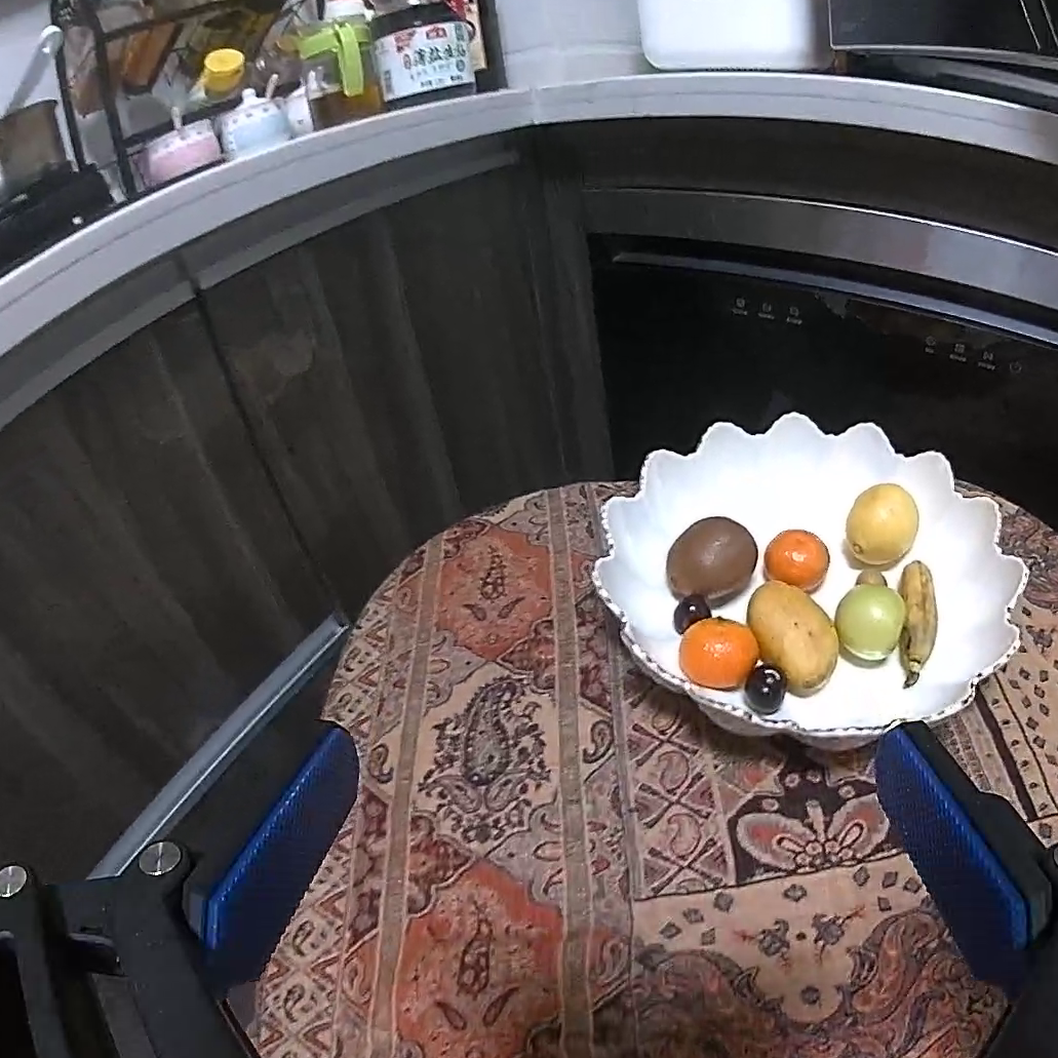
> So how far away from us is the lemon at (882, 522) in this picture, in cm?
About 41.7 cm.
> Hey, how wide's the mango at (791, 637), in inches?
About 1.9 in.
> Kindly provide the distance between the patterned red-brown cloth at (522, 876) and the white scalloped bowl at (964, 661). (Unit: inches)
About 11.4 in.
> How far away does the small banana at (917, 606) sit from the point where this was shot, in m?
About 0.375 m.
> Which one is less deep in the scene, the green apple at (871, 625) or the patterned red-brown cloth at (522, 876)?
The patterned red-brown cloth.
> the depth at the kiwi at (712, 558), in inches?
About 16.2 in.
